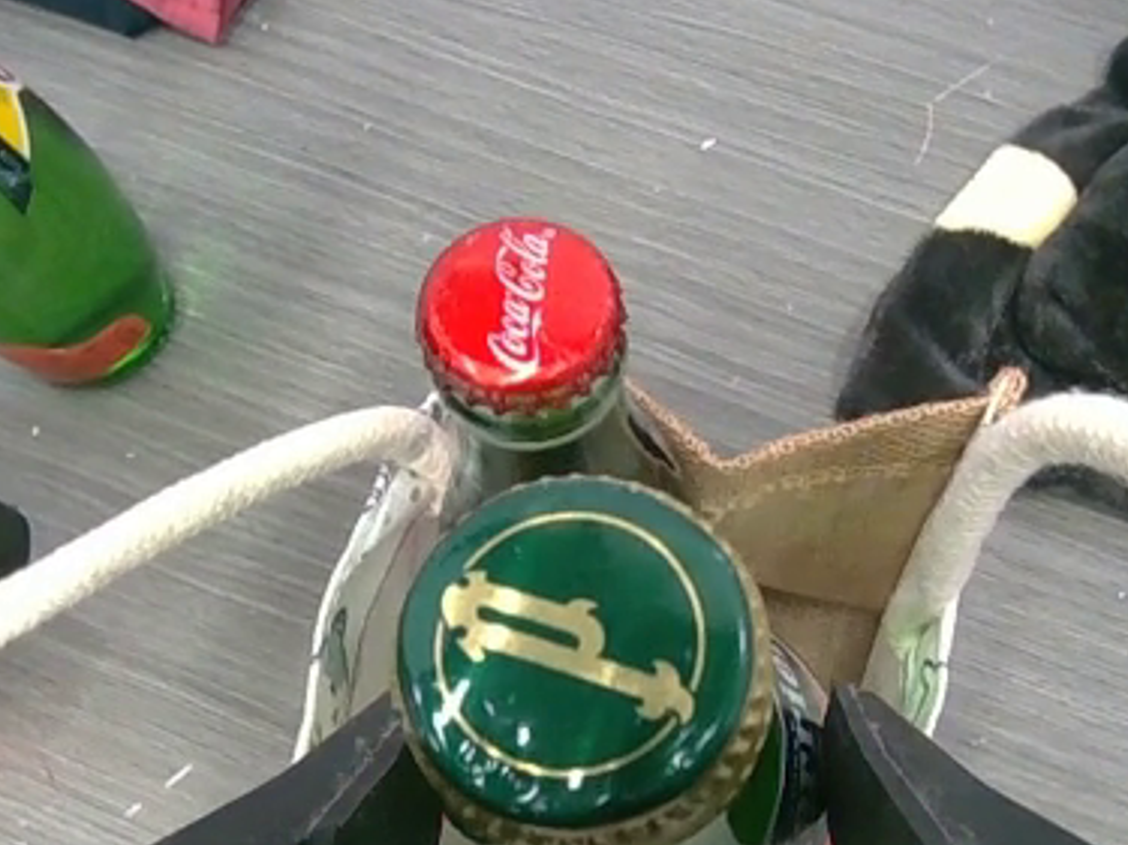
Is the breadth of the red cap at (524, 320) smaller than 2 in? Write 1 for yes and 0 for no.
1
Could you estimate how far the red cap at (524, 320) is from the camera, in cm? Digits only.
15.2
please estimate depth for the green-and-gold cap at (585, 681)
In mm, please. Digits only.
112
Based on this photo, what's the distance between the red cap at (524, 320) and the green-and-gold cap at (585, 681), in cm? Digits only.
5.9
